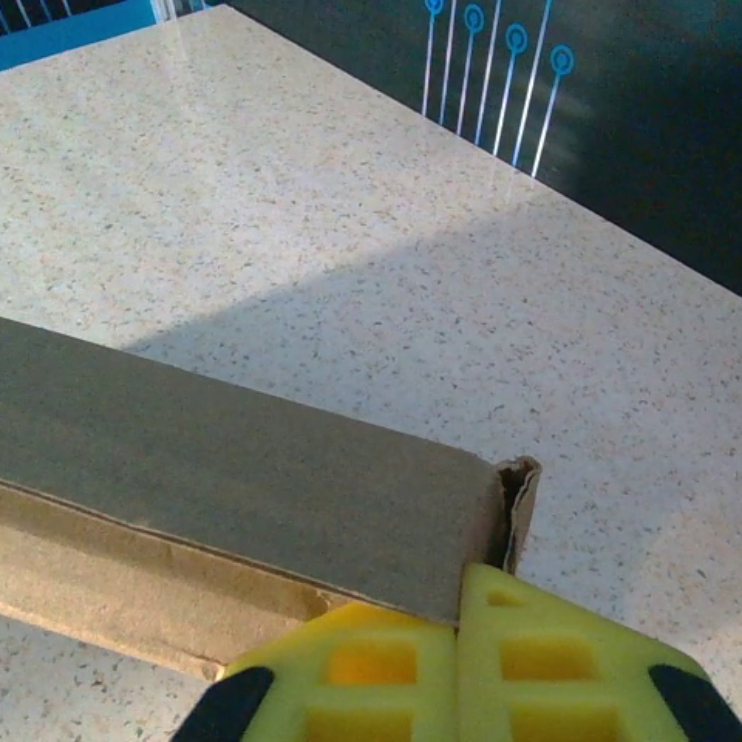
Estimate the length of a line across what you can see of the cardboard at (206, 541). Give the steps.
Actual size: about 5.5 cm
Opposite edges: (173, 666), (247, 390)
Apparent size = sqrt((247 - 173)^2 + (666 - 390)^2) = 286 px
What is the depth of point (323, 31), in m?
0.508
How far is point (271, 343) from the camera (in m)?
0.333
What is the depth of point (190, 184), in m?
0.409
